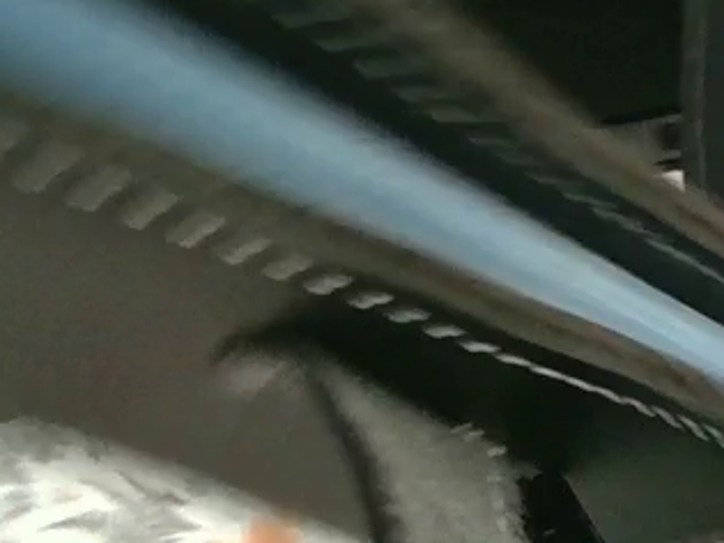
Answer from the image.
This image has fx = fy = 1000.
[INFO] point (x=601, y=495) depth from viewpoint: 9.0 cm
[INFO] Euclidean point (x=667, y=479)–point (x=113, y=505): 59.6 cm
[INFO] closer to viewer point (x=267, y=196) vs point (x=667, y=479): point (x=267, y=196)
